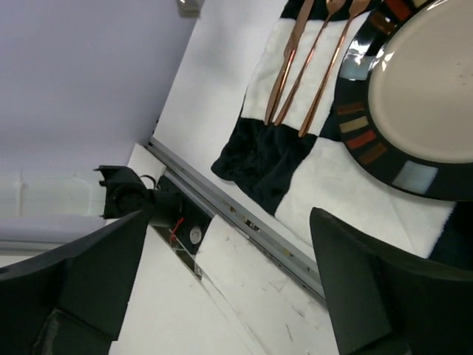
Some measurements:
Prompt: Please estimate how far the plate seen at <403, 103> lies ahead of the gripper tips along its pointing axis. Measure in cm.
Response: Approximately 14.7 cm.

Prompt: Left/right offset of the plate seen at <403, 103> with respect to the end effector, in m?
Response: Right: 0.161 m.

